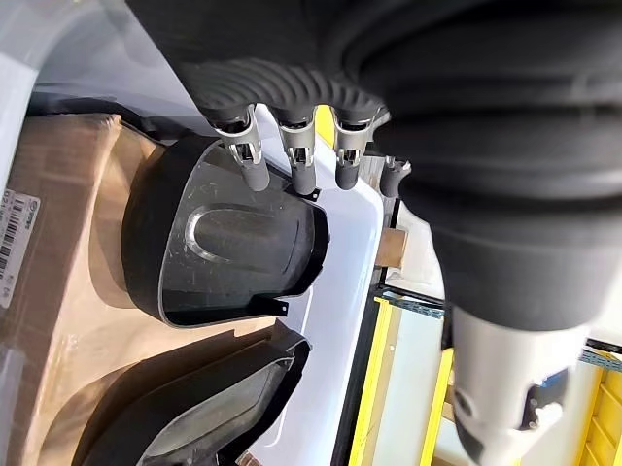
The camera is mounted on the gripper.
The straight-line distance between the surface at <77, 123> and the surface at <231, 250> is 150 millimetres.
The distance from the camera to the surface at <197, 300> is 267 millimetres.
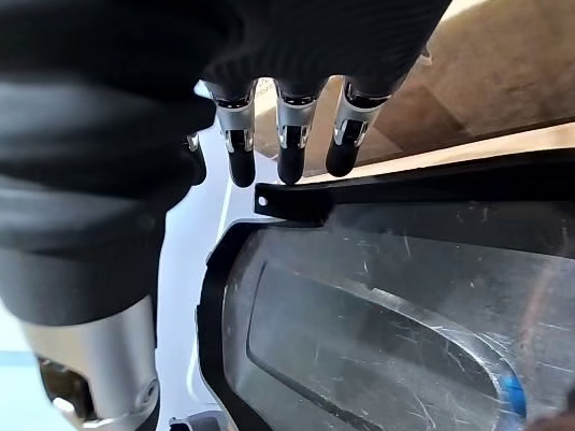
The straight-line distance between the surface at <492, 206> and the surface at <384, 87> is 76 millimetres.
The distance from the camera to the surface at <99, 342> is 59 millimetres.
